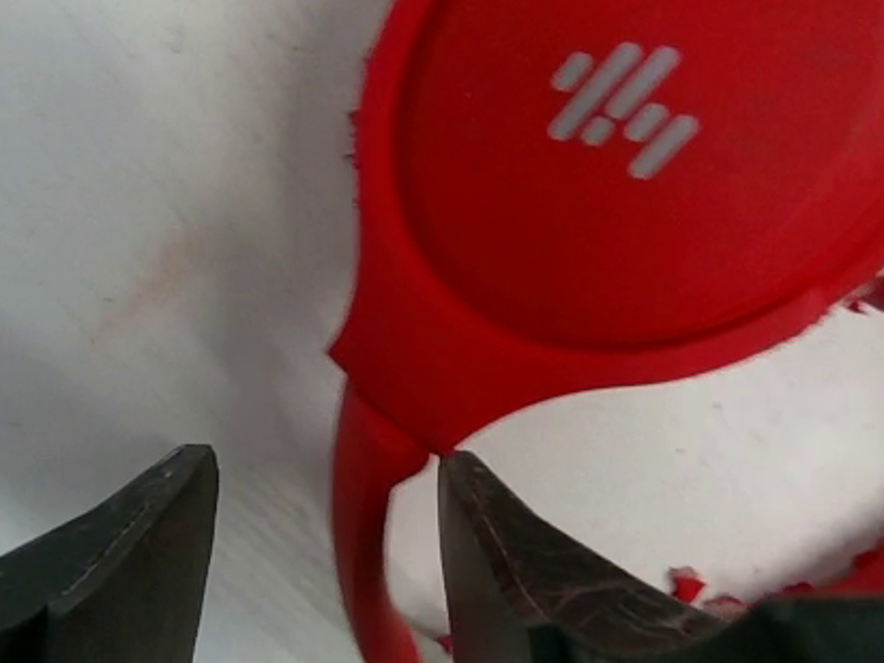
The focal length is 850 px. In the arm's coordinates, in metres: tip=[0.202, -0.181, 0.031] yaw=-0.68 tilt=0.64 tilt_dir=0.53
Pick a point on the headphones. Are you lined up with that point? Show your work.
Headphones: pixel (700, 95)
Spot straight below the gripper: (303, 429)
Error right in the image ≈ 0.046 m
Error up in the image ≈ 0.062 m
Image right, in the arm's axes = (cos(yaw), sin(yaw)) = (cos(-0.68), sin(-0.68)) = (0.778, -0.629)
Image up, in the arm's axes = (-sin(yaw), cos(yaw)) = (0.629, 0.778)
Move = error right × image right + error up × image up = 0.046 × (0.778, -0.629) + 0.062 × (0.629, 0.778) = (0.075, 0.019) m
New position = tip + move = (0.202, -0.181) + (0.075, 0.019) = (0.277, -0.162) m
Distance to move = √(0.075² + 0.019²) = 0.077 m
Lined up (within 0.02 m)? 0.077 ≥ 0.02, so no
